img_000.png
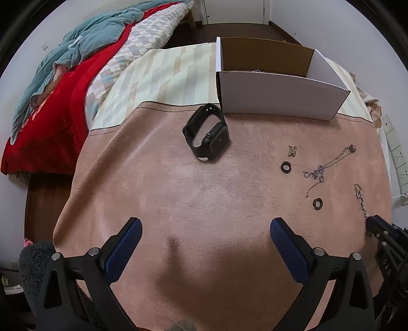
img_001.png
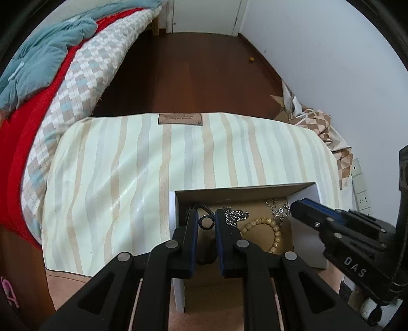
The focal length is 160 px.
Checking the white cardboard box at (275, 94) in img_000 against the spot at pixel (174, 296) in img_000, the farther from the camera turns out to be the white cardboard box at (275, 94) in img_000.
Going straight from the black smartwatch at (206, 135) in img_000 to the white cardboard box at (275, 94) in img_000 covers 4.0 in.
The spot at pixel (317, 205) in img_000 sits 5.7 in from the camera.
